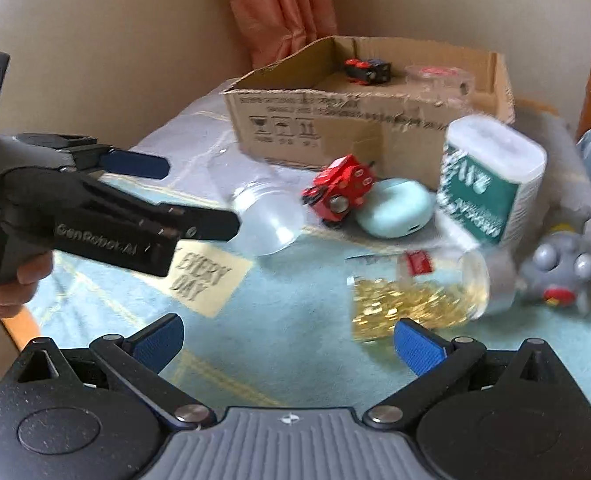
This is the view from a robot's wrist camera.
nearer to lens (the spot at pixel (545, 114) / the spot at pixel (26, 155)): The spot at pixel (26, 155).
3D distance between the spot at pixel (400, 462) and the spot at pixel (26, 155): 19cm.
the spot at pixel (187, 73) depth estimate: 68cm.
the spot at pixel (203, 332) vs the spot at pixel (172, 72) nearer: The spot at pixel (203, 332).
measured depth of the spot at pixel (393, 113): 22cm.
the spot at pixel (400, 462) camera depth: 4cm.
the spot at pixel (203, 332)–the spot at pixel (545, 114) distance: 49cm.
